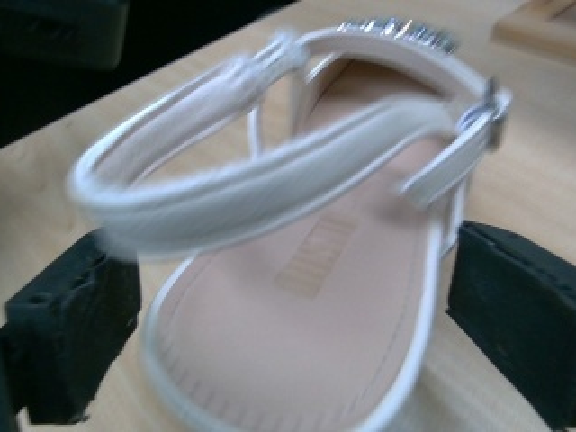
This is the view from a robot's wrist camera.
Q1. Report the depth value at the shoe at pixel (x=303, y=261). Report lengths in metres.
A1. The camera is 0.083 m from the shoe at pixel (x=303, y=261).

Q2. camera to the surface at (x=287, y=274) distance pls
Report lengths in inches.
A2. Around 3.2 in.

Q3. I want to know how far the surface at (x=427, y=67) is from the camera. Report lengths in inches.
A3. Approximately 4.9 in.

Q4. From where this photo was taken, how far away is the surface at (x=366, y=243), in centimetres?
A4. The surface at (x=366, y=243) sits about 8.9 cm away.

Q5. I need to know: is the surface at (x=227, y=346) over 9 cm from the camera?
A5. no

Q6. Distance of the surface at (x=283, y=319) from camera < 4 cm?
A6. no

